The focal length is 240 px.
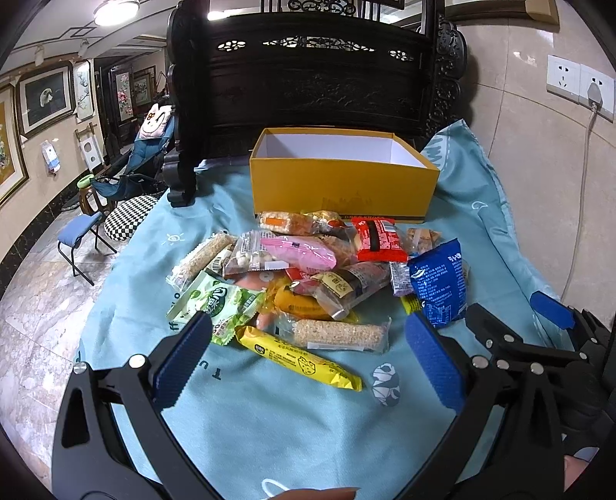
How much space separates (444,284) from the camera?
236 millimetres

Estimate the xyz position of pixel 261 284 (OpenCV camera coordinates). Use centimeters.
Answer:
(-6.2, 5.4, 30.7)

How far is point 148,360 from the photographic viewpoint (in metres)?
0.063

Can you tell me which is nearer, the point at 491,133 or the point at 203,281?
the point at 203,281

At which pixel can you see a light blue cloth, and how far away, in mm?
(269, 422), 171 mm

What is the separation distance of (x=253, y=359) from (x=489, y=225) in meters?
0.513

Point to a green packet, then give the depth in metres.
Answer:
(216, 301), 0.259 metres

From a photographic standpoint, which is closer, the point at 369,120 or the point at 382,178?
the point at 382,178

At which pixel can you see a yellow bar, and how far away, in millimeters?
[298, 357], 205 millimeters

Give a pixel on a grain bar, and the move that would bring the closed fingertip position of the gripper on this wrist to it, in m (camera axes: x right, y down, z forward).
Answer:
(337, 334), offset (0.030, 0.056, 0.094)

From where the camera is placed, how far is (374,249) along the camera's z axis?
277 mm

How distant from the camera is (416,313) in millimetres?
102

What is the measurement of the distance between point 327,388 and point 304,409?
31 mm

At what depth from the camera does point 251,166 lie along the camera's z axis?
34.3 centimetres

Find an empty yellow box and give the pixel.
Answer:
(340, 188)

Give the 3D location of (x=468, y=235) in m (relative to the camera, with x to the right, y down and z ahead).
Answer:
(0.330, -0.017, 0.406)

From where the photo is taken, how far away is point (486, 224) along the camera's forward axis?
0.412m

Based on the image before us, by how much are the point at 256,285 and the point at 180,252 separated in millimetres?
147

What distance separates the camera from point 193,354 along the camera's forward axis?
8.4 centimetres

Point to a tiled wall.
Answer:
[539,154]

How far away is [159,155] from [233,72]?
1.597 metres

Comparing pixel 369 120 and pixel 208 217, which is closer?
pixel 208 217

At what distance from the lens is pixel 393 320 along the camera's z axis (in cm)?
26.8
